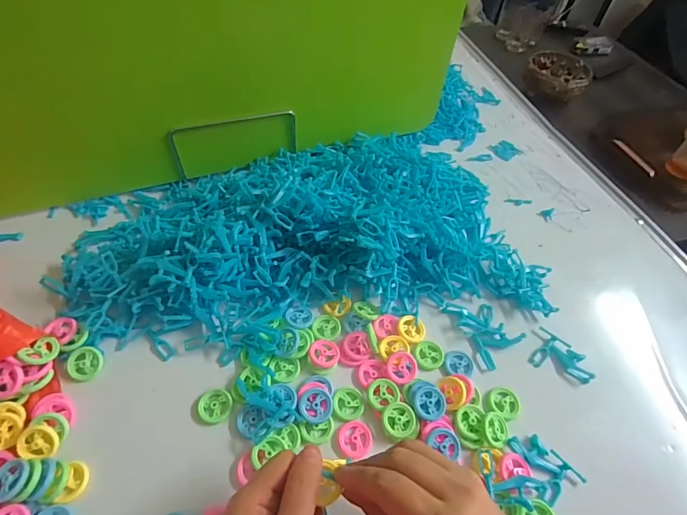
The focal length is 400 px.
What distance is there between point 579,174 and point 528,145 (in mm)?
88

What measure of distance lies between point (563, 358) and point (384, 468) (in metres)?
0.252

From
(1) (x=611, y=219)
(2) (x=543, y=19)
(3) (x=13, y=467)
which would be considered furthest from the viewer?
(2) (x=543, y=19)

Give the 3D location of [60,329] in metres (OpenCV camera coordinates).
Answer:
(-0.266, 0.067, 0.371)

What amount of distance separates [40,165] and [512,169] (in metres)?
0.609

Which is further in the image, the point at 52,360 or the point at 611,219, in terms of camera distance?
the point at 611,219

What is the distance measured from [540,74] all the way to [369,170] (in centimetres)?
63.4

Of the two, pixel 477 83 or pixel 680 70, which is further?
pixel 680 70

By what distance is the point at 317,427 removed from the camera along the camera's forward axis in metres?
0.345

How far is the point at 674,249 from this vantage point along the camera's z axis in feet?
1.637

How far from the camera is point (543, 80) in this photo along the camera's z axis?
869 millimetres

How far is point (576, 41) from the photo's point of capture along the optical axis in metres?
1.090

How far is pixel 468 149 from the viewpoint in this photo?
0.601m

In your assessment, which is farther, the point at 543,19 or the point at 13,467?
the point at 543,19

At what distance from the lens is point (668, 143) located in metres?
0.746

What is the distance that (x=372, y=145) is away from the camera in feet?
1.712

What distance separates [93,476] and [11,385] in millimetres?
104

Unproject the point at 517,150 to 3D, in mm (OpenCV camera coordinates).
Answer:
(266, -163, 605)

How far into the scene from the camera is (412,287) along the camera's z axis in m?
0.430

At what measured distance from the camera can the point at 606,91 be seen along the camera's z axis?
0.969 meters

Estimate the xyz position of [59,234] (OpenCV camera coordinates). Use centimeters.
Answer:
(-32.4, -2.7, 45.0)

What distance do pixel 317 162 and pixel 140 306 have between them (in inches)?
10.26

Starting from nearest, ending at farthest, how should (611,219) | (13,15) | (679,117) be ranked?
(13,15) < (611,219) < (679,117)
